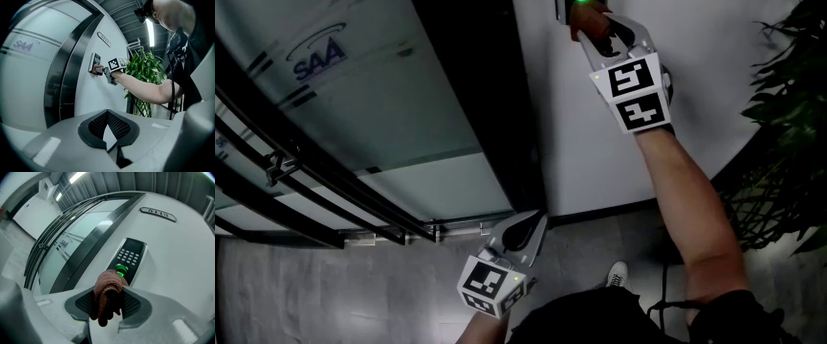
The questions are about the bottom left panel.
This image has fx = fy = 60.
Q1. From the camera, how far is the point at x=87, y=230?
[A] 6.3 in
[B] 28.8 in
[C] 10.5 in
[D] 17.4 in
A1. D

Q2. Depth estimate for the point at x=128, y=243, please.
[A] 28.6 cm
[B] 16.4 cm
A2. B

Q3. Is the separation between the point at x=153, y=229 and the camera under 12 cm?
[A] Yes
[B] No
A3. B

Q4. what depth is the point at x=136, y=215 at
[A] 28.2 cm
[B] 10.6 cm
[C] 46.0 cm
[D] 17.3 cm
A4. A

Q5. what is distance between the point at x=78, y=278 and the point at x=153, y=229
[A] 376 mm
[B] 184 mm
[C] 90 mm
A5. A

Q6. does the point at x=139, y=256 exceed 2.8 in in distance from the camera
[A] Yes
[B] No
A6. A

